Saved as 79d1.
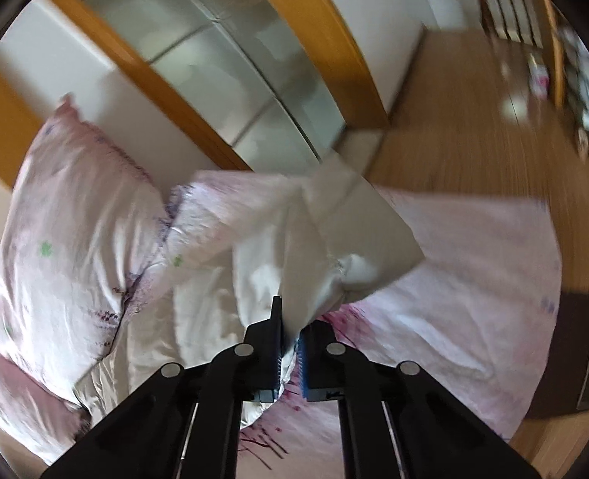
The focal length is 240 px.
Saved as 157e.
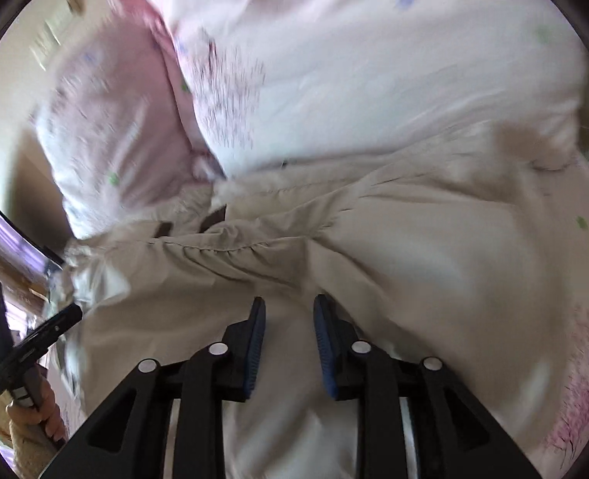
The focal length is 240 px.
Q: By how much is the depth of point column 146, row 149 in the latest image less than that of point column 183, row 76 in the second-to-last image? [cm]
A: 35.4
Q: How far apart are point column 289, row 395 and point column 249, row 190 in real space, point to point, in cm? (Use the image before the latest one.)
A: 23.6
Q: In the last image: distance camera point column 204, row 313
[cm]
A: 13.5
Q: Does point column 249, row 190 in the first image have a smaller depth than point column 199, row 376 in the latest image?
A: nope
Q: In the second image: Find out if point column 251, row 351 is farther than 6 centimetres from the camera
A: yep
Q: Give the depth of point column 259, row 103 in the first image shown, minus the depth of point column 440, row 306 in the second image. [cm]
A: 81.9
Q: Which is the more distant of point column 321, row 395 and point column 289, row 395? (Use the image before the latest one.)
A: point column 289, row 395
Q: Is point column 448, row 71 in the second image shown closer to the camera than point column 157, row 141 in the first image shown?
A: yep
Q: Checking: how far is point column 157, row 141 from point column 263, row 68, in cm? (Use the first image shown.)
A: 77.9
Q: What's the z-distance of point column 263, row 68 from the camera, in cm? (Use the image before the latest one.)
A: 88.3
